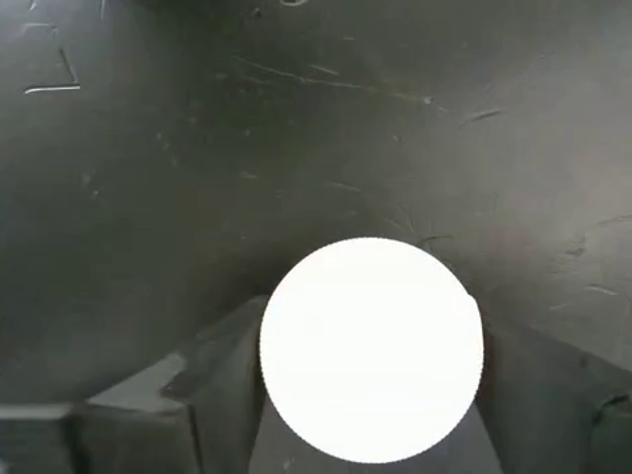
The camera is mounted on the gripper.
Of point (442, 404) and point (485, 170), nearest the camera position is point (442, 404).
The picture puts point (379, 152) at a depth of 14 centimetres.
Point (592, 248) lies at a distance from point (379, 152) of about 8 centimetres.
From point (175, 53) to point (182, 223) it is 6 centimetres.
The range from the camera to point (182, 223) is 15 centimetres.
The distance of point (442, 404) from point (150, 315) is about 10 centimetres.
